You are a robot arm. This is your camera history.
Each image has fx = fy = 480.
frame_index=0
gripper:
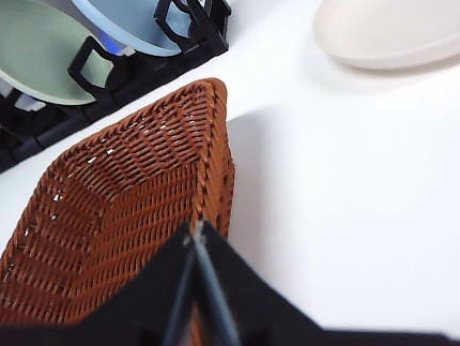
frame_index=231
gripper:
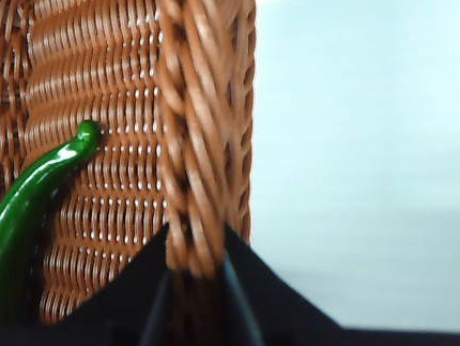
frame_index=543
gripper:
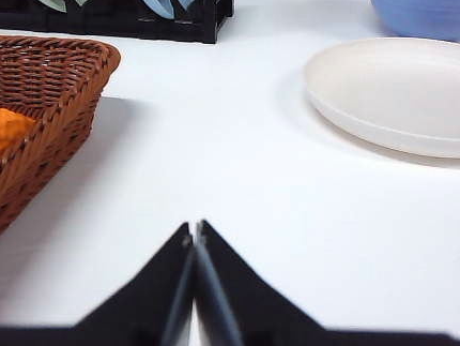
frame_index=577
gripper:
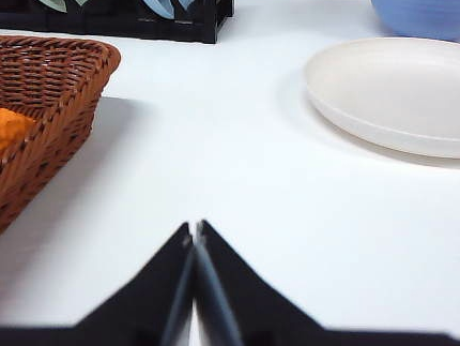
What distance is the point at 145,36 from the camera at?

58.0 centimeters or so.

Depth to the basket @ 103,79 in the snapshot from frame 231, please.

The depth is 20.8 centimeters.

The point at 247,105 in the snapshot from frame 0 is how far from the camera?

I'd estimate 46.1 centimeters.

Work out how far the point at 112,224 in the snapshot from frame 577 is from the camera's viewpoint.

The camera is 30.3 centimeters from the point at 112,224 in the snapshot from frame 577.

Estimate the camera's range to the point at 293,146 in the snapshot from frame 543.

38.0 centimeters, roughly.

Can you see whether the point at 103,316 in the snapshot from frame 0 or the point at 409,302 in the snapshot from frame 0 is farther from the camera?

The point at 409,302 in the snapshot from frame 0 is further.

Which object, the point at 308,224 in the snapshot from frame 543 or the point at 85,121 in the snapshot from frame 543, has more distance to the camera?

My answer is the point at 85,121 in the snapshot from frame 543.

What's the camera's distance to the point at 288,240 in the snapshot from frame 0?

The depth is 31.6 centimeters.

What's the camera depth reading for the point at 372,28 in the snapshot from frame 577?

About 61.2 centimeters.

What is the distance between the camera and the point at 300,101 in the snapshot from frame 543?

Approximately 44.6 centimeters.

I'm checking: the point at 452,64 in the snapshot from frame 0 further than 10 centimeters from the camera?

yep

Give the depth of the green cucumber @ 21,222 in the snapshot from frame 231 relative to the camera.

Approximately 21.0 centimeters.

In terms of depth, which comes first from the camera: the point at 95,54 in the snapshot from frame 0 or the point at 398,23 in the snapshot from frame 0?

Going with the point at 398,23 in the snapshot from frame 0.

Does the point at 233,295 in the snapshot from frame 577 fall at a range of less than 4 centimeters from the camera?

nope

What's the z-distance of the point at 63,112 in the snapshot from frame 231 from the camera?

22.4 centimeters, roughly.

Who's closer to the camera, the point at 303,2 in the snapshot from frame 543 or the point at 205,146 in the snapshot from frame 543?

The point at 205,146 in the snapshot from frame 543 is closer to the camera.

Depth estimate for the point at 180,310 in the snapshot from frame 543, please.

9.8 centimeters.

